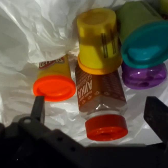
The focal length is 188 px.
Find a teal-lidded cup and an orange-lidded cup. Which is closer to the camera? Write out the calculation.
Teal-lidded cup: pixel (151, 43), depth ≈ 16.3 cm
Orange-lidded cup: pixel (56, 85), depth ≈ 21.5 cm
Depths: 16.3 < 21.5
Closer to the camera: teal-lidded cup
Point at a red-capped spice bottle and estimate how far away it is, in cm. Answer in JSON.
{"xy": [101, 96], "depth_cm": 20.2}
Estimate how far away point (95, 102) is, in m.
0.204
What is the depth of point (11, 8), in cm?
17.0
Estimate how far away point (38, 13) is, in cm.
18.1
